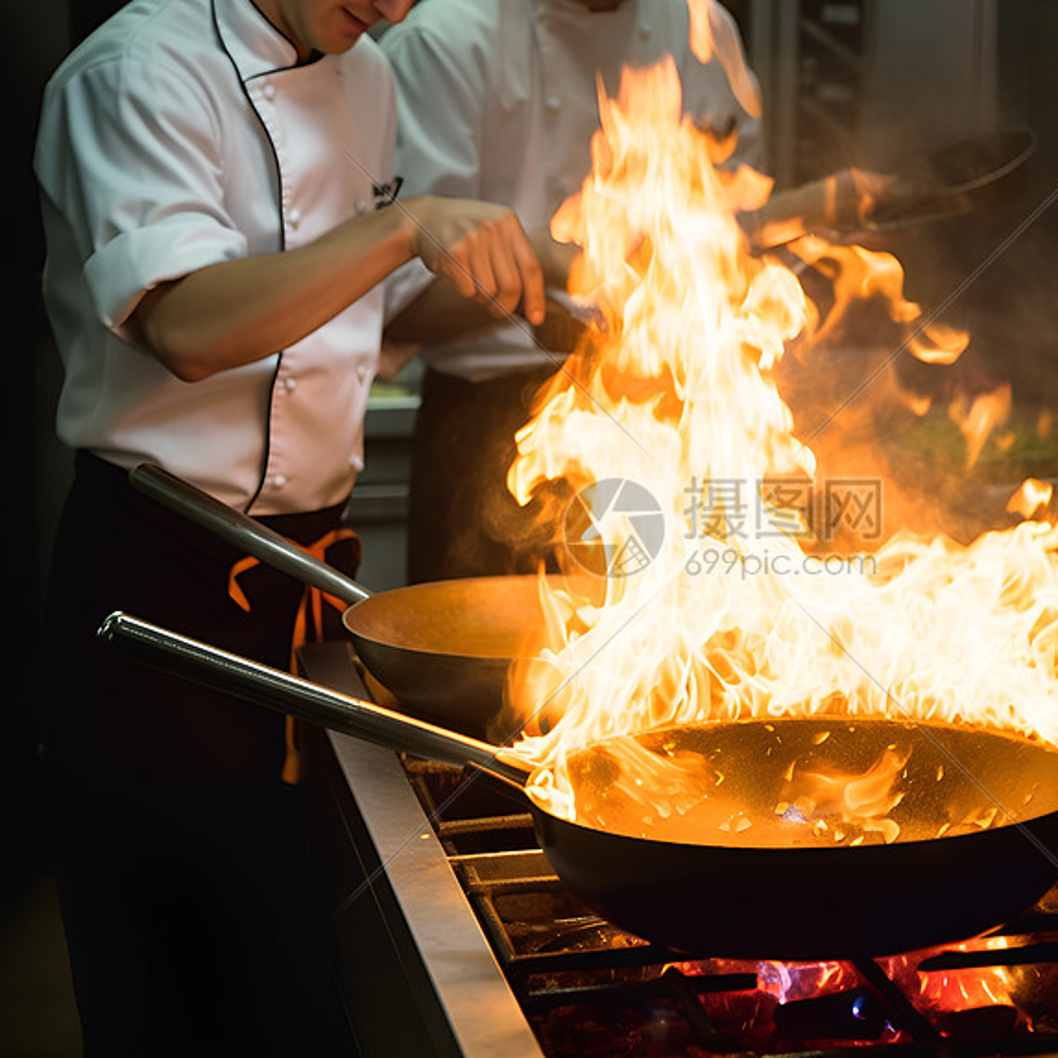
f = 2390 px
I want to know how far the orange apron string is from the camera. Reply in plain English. The image puts the orange apron string at a depth of 2.4 m.
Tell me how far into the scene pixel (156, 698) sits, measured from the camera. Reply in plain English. In camera coordinates, pixel (156, 698) has a depth of 2.3 m.
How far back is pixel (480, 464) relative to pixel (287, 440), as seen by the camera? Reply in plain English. In this image, pixel (480, 464) is behind pixel (287, 440) by roughly 0.8 m.
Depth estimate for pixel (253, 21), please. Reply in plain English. The z-distance from the camera to pixel (253, 21) is 2.4 m.
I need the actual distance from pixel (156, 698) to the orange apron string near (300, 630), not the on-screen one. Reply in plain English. The 3D distance between pixel (156, 698) and the orange apron string near (300, 630) comes to 0.2 m.
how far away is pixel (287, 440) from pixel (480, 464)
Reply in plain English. A straight line from pixel (480, 464) to pixel (287, 440) would be 0.8 m long.
